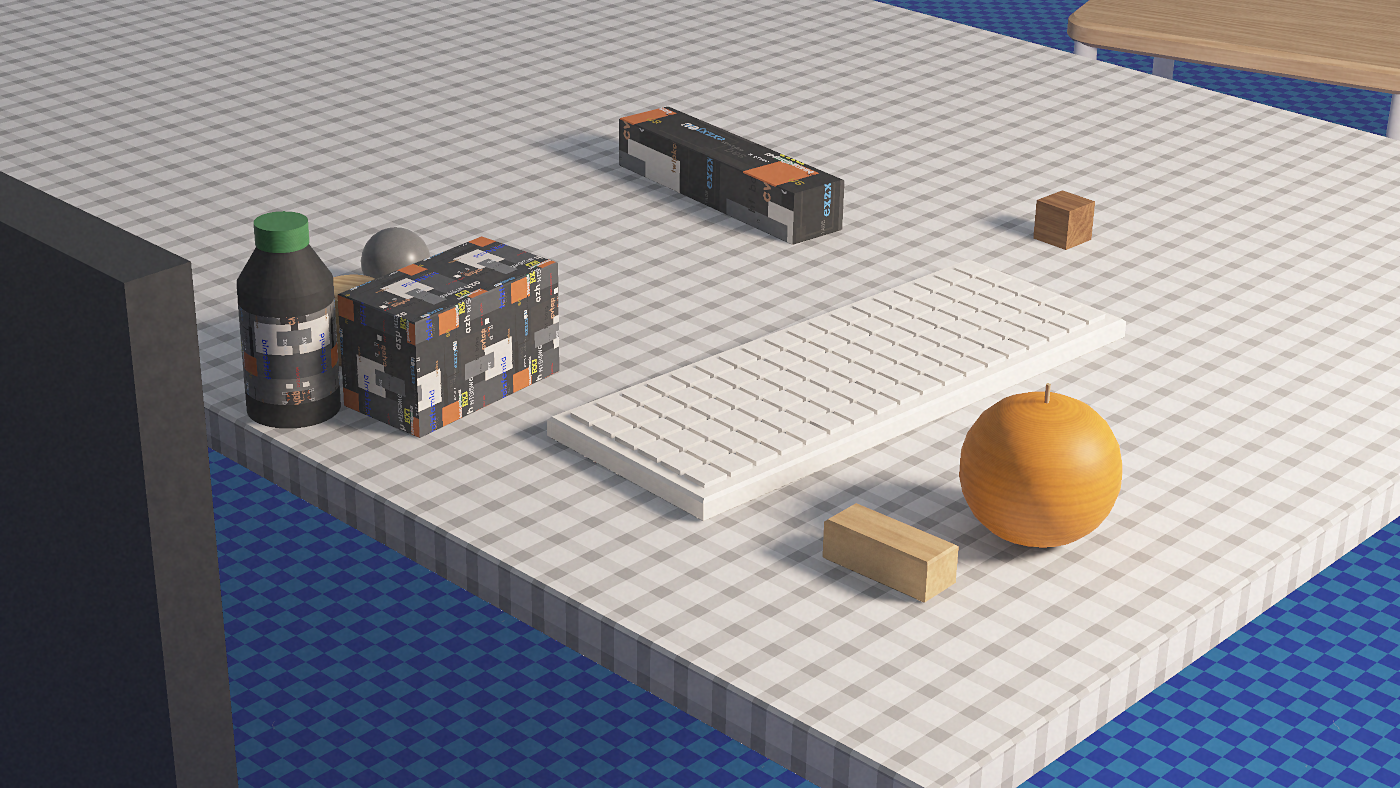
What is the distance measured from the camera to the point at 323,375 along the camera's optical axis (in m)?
1.269

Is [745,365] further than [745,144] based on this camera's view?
No

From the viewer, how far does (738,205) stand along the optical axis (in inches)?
61.64

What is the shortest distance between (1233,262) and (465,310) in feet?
1.826

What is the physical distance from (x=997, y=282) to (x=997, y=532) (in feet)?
1.059

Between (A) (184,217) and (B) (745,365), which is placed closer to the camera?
(B) (745,365)

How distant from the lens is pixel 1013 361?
1.336 meters

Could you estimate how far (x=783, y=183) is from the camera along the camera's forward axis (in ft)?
5.027

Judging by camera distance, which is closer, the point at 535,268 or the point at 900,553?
the point at 900,553

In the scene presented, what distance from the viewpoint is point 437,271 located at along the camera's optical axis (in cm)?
129.8

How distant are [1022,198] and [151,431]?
1.113m

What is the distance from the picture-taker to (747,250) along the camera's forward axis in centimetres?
152.2

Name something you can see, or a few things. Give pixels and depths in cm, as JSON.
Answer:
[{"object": "block", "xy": [890, 552], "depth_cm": 111.6}, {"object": "keyboard", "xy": [831, 386], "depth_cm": 129.5}]

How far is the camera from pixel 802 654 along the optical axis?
1069 mm

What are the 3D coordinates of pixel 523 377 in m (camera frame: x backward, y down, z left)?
(-1.320, -0.010, 0.104)

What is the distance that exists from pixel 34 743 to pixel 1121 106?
129.1 cm

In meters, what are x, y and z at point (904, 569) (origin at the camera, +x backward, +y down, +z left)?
(-1.114, 0.087, -0.102)

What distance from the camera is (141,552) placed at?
0.600m
